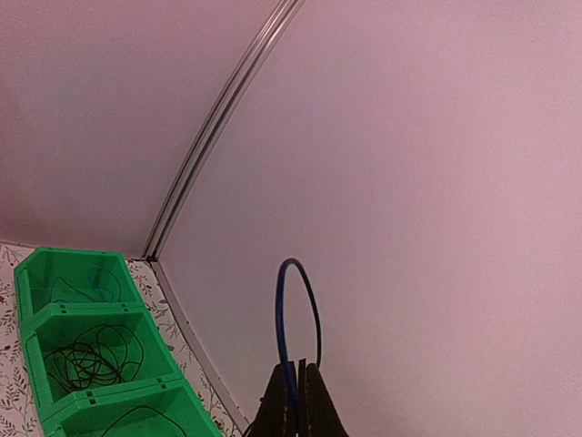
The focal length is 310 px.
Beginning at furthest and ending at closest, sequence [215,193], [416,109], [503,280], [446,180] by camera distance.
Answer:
[215,193] → [416,109] → [446,180] → [503,280]

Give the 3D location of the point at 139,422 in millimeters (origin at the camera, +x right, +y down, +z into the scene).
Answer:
(-191, 258, 296)

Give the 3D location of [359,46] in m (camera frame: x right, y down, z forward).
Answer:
(0.100, -0.251, 0.406)

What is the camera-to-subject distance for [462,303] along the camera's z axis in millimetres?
272

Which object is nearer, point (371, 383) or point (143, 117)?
point (371, 383)

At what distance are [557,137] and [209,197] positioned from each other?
543mm

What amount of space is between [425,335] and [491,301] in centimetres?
7.8

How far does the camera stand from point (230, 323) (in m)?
0.473

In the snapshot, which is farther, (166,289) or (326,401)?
(166,289)

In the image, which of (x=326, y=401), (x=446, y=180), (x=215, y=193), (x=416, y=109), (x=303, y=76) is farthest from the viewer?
(x=215, y=193)

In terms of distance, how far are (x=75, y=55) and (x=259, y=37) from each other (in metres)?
0.334

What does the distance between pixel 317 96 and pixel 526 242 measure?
342 mm

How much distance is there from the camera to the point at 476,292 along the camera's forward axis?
10.40 inches

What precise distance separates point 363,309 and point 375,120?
0.232 meters

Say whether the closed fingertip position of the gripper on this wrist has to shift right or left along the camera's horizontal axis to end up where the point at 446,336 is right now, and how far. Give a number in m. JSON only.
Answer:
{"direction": "right", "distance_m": 0.157}

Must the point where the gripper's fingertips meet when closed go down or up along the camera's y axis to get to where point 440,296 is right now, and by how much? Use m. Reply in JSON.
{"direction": "down", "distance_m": 0.030}

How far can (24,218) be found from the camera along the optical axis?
0.432 meters

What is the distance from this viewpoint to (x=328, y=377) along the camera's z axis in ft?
1.146

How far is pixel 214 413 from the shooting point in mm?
379

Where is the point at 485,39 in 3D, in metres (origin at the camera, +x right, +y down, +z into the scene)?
(0.236, -0.216, 0.285)

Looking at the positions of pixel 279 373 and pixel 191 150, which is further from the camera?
pixel 191 150

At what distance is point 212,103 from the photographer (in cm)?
56.3

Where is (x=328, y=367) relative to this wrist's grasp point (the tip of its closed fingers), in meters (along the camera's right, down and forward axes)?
(0.044, 0.134, 0.259)

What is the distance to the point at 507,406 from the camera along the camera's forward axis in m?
0.215

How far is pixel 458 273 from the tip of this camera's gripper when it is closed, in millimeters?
251

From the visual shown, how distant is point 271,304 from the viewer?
42.8 cm

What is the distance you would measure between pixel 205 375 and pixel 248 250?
222mm
